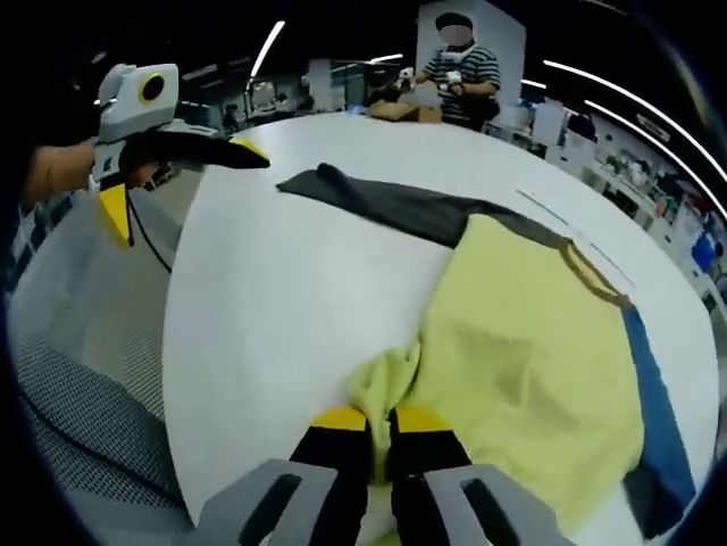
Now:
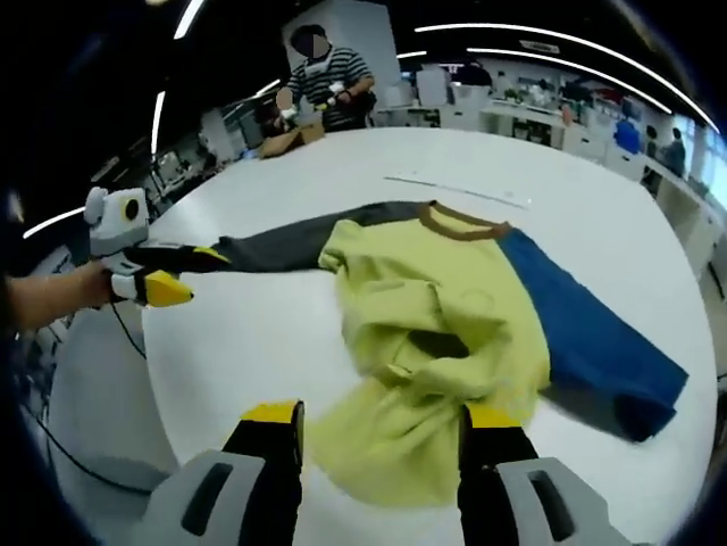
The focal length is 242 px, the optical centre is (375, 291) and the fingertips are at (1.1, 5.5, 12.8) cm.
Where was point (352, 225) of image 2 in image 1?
[495, 224]
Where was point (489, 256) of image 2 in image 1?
[613, 320]
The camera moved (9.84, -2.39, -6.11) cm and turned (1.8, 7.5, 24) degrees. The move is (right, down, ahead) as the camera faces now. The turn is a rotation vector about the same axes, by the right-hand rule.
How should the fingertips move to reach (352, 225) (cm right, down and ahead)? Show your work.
Same point in image 1: (495, 224)
Lens distortion: too large to triangulate
Estimated depth ≈ 30.5 cm
Right of the camera ≈ -3.0 cm
Down from the camera ≈ -8.6 cm
Offset = (right, down, depth) - fingertips = (-3.0, -8.6, 30.5) - (1.1, 5.5, 12.8) = (-4.1, -14.1, 17.7) cm
Would the fingertips close on that exact spot? no
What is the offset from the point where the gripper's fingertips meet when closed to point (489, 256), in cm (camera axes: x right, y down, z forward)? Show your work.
Same point in image 1: (613, 320)
Lens distortion: too large to triangulate
Estimated depth ≈ 25.3 cm
Right of the camera ≈ 13.0 cm
Down from the camera ≈ -4.0 cm
Offset = (right, down, depth) - fingertips = (13.0, -4.0, 25.3) - (1.1, 5.5, 12.8) = (11.9, -9.5, 12.5) cm
Would the fingertips close on that exact spot? no
